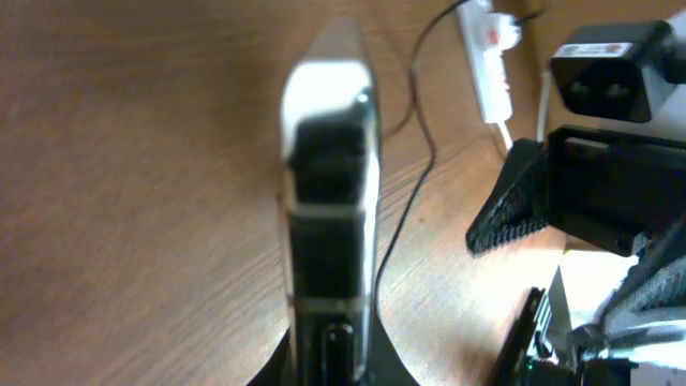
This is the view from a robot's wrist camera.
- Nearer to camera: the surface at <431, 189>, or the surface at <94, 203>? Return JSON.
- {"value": "surface at <94, 203>"}
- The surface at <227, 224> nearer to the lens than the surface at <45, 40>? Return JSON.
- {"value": false}
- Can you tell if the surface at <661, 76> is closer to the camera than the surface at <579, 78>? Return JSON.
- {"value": true}
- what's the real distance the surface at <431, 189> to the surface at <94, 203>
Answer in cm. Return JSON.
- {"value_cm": 32.9}
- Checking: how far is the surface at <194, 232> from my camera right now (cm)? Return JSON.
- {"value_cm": 21.0}
